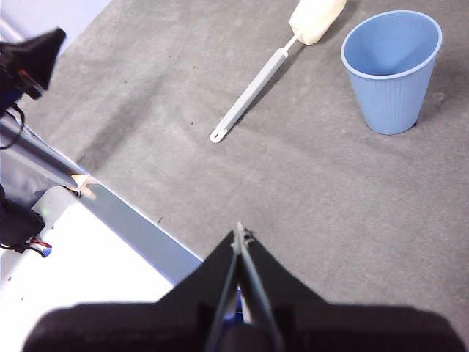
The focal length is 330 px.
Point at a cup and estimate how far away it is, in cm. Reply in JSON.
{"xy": [388, 53], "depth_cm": 34.3}
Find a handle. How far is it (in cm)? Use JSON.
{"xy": [231, 116], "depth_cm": 46.0}
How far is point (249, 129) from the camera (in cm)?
45.4
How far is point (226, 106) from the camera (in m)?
0.490
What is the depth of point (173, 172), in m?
0.470
